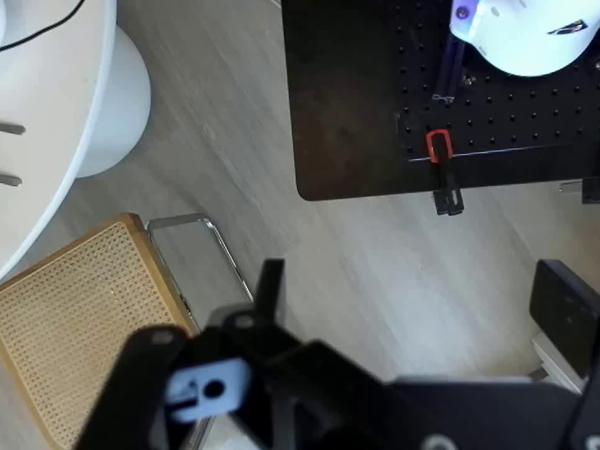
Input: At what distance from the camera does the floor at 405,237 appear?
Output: roughly 52.5 inches
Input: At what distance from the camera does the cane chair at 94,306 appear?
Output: roughly 40.5 inches
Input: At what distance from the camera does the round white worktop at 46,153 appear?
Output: roughly 24.7 inches
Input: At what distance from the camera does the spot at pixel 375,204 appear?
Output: roughly 53.1 inches
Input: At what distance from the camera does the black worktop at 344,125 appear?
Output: roughly 23.7 inches
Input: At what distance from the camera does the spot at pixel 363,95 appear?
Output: roughly 23.4 inches
